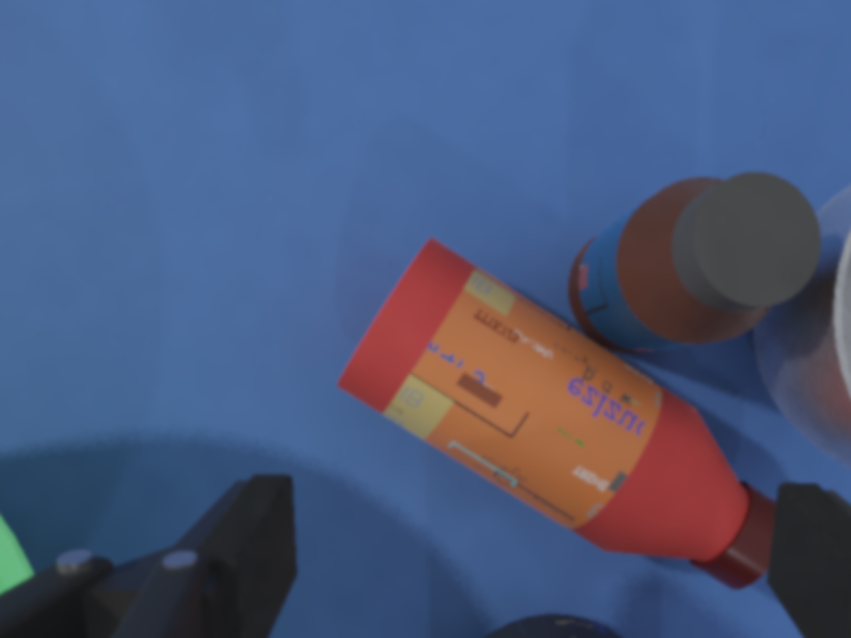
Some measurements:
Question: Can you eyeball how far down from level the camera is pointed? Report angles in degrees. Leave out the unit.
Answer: 84

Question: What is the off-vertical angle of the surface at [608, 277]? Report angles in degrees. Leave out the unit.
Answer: 0

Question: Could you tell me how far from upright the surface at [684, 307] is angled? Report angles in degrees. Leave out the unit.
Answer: 23

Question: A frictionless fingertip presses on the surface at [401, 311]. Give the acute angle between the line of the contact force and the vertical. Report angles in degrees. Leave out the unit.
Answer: 1

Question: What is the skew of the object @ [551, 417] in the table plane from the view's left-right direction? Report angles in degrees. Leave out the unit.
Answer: 32

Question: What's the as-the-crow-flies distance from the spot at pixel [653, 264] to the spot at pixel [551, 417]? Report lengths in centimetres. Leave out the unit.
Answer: 5

